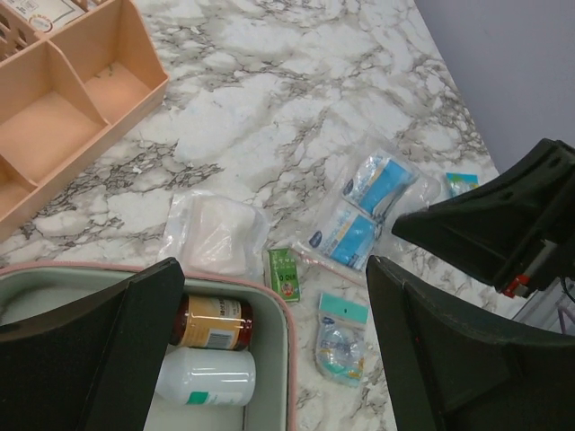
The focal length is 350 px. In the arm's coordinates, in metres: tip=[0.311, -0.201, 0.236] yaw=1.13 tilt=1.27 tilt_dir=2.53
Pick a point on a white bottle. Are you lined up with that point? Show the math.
White bottle: pixel (196, 376)
Going straight down, the gripper lands at: (169, 310)
Offset right in the picture ~ 0.017 m
Offset up in the picture ~ -0.055 m
Picture right, in the arm's axes = (cos(yaw), sin(yaw)) = (cos(1.13), sin(1.13)) = (0.427, 0.904)
Picture up, in the arm's axes = (-sin(yaw), cos(yaw)) = (-0.904, 0.427)
Move = offset right * picture right + offset up * picture up = 0.017 * (0.427, 0.904) + (-0.055) * (-0.904, 0.427) = (0.057, -0.008) m
New position = tip + move = (0.311, -0.201) + (0.057, -0.008) = (0.368, -0.209) m
Length of the move = sqrt(0.057**2 + (-0.008)**2) = 0.058 m
Lined up (within 0.02 m)? 0.058 >= 0.02, so no
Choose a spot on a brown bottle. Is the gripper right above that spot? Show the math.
Brown bottle: pixel (208, 322)
Going straight down, the gripper lands at: (169, 310)
Offset right in the picture ~ 0.024 m
Offset up in the picture ~ -0.013 m
Picture right, in the arm's axes = (cos(yaw), sin(yaw)) = (cos(1.13), sin(1.13)) = (0.427, 0.904)
Picture up, in the arm's axes = (-sin(yaw), cos(yaw)) = (-0.904, 0.427)
Move = offset right * picture right + offset up * picture up = 0.024 * (0.427, 0.904) + (-0.013) * (-0.904, 0.427) = (0.022, 0.016) m
New position = tip + move = (0.311, -0.201) + (0.022, 0.016) = (0.333, -0.185) m
Length of the move = sqrt(0.022**2 + 0.016**2) = 0.027 m
Lined up (within 0.02 m)? 0.027 >= 0.02, so no
